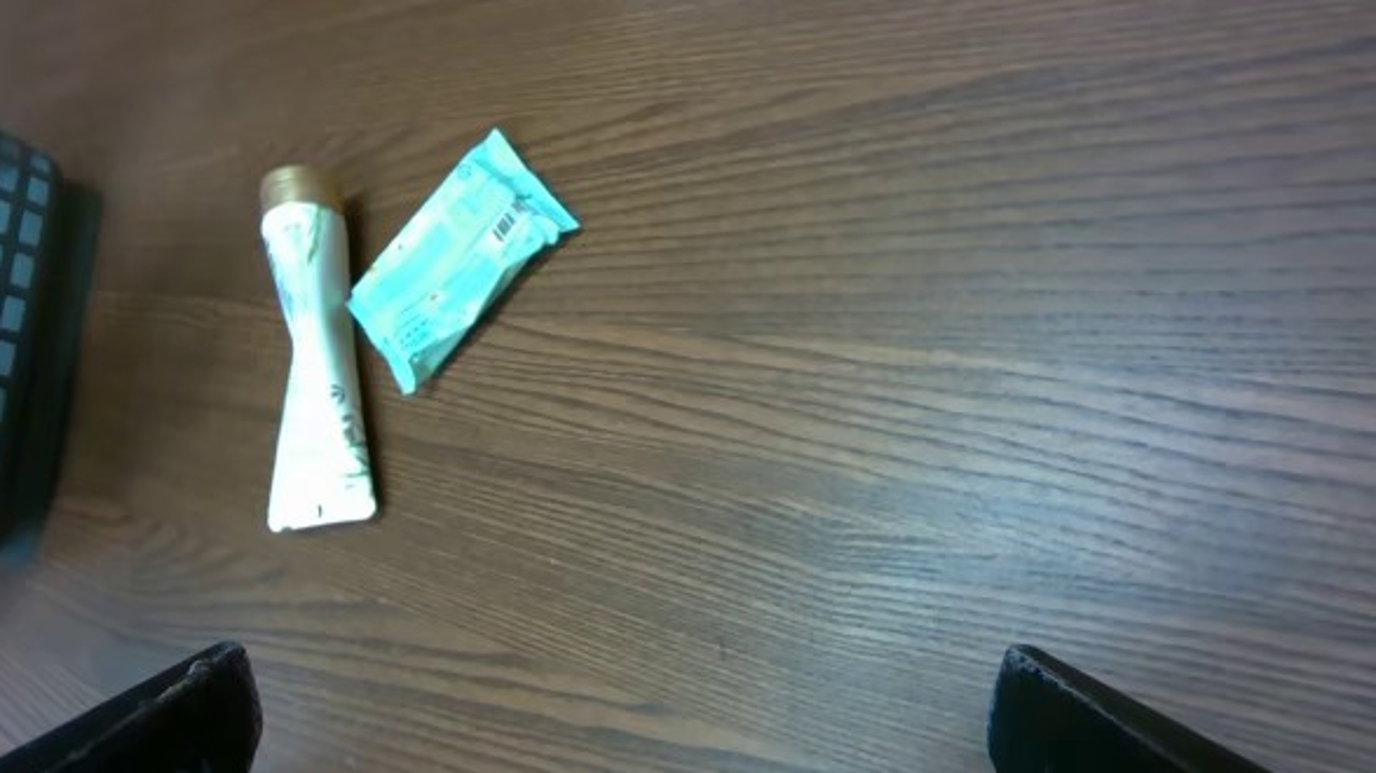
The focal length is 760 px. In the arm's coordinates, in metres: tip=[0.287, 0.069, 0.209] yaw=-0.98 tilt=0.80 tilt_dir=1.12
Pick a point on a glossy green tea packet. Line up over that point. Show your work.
Glossy green tea packet: at (493, 216)
Spot straight below the gripper: (889, 625)
Offset right in the image ~ -0.182 m
Offset up in the image ~ 0.205 m
Image right, in the arm's axes = (cos(yaw), sin(yaw)) = (cos(-0.98), sin(-0.98)) = (0.557, -0.830)
Image up, in the arm's axes = (-sin(yaw), cos(yaw)) = (0.830, 0.557)
Move = offset right * image right + offset up * image up = -0.182 * (0.557, -0.830) + 0.205 * (0.830, 0.557) = (0.069, 0.265) m
Goal = tip + move = (0.287, 0.069) + (0.069, 0.265) = (0.356, 0.334) m
Distance to move = sqrt(0.069**2 + 0.265**2) = 0.274 m
Lined up already (within 0.02 m)? 0.274 >= 0.02, so no
